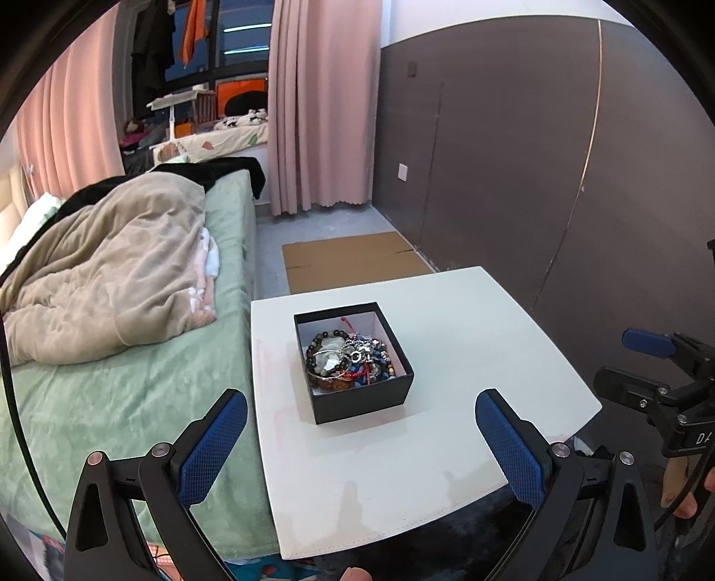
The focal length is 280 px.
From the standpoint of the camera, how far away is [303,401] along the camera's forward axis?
29.8 cm

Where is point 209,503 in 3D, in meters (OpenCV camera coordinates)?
(-0.149, 0.191, 0.192)

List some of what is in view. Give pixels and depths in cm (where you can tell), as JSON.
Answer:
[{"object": "dark panelled wall", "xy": [558, 178], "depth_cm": 55.6}, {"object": "beige blanket", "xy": [107, 268]}, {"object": "black open box", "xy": [362, 402], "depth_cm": 27.1}, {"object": "white table", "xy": [469, 339], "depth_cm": 37.9}, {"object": "bed", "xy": [134, 384], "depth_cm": 27.8}]

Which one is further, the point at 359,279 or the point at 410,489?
the point at 359,279

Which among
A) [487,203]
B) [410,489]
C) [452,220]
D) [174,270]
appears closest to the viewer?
[410,489]

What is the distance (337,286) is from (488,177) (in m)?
0.76

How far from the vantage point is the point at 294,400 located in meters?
0.30

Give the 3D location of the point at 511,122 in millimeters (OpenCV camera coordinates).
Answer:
(492, -611, 639)

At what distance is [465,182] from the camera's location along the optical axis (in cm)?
95.1

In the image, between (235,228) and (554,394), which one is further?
(235,228)

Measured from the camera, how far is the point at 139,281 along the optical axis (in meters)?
0.34

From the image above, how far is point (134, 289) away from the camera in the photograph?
328mm

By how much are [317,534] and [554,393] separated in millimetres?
341

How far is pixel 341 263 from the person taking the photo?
1336 mm

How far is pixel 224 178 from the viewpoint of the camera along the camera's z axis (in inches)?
40.08

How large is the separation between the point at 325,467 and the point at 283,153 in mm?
1628

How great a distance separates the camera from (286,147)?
1361 mm

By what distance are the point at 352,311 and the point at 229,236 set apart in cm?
45.7
